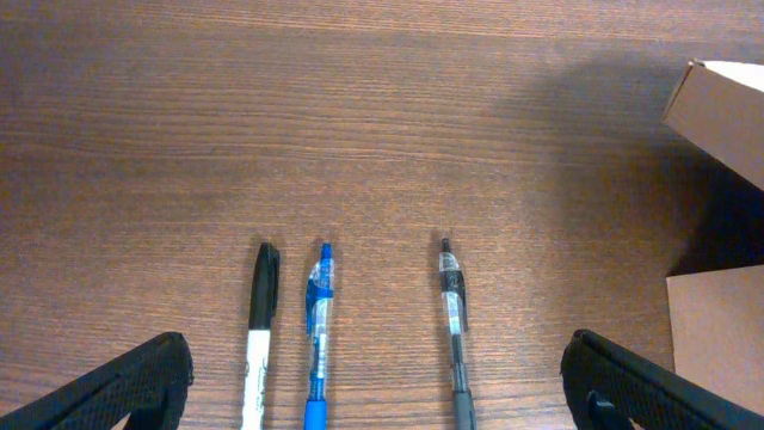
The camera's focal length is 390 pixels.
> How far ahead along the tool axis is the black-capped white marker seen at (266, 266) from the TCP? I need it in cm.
Approximately 12.2 cm
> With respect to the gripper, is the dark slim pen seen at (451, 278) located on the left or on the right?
Right
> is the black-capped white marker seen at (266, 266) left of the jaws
Yes
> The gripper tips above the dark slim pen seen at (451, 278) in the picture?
No
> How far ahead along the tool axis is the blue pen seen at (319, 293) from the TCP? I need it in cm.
Approximately 11.2 cm
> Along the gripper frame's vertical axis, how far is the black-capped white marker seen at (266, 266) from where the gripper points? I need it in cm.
Down 5.6 cm
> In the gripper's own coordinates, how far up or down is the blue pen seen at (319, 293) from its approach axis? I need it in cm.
Down 6.7 cm
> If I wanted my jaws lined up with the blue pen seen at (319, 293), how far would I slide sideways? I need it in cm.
Left 3.6 cm
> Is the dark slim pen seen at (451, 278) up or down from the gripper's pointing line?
Down
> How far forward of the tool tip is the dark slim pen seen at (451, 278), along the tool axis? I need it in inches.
Approximately 4.8 in
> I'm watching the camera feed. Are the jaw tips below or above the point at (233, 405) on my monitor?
Above
